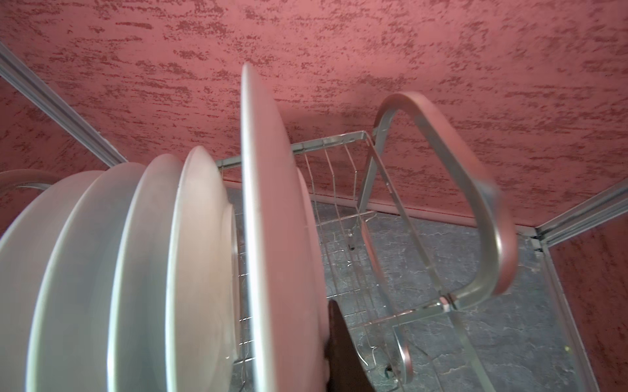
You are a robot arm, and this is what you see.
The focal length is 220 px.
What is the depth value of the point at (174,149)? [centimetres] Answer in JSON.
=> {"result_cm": 59.7}
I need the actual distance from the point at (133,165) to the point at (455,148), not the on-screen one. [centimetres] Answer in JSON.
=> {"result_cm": 19.5}
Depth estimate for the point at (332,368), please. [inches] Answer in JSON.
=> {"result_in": 2.5}
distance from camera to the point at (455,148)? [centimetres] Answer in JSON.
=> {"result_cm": 13.3}
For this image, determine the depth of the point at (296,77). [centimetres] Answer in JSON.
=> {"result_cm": 34.9}
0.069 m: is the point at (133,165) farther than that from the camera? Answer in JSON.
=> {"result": true}
